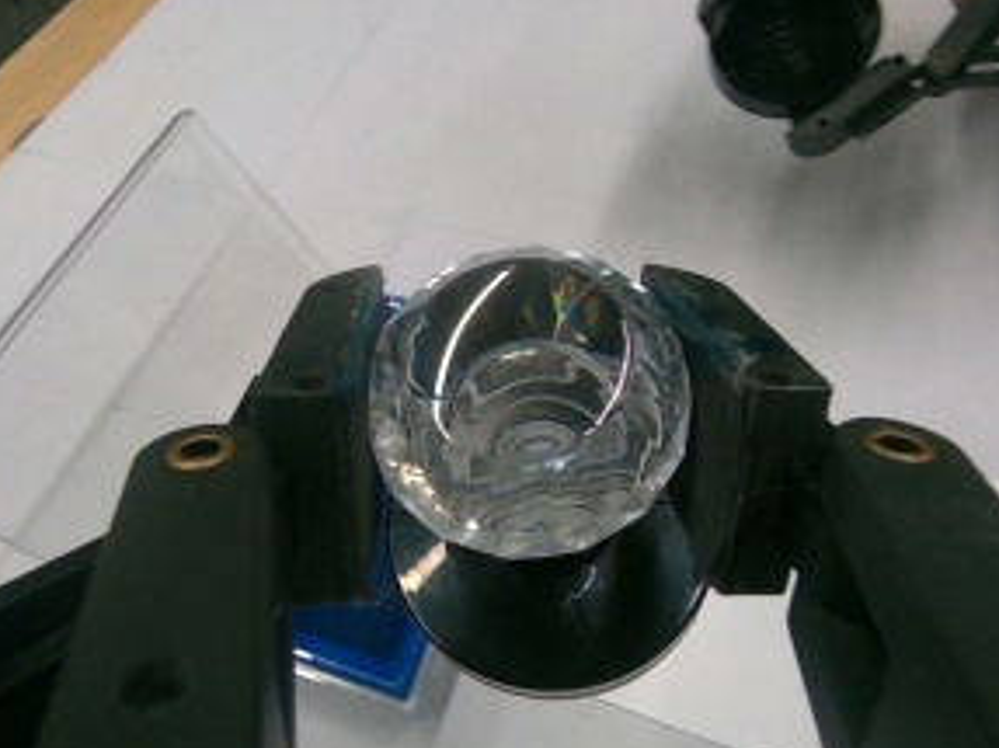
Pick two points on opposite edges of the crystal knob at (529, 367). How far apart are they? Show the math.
Actual size ≈ 4.1 cm
Opposite edges: (529, 252), (529, 558)
Size in the image = 558 - 252 = 306 px
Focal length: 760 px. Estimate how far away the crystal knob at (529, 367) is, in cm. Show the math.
Depth = focal length * actual size / size in the image = 760 * 4.1 / 306 = 10.2 cm
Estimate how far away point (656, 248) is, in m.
0.303
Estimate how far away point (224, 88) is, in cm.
39.8
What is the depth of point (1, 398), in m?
0.197
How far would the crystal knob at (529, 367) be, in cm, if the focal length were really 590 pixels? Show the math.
Depth = focal length * actual size / size in the image = 590 * 4.1 / 306 = 7.9 cm
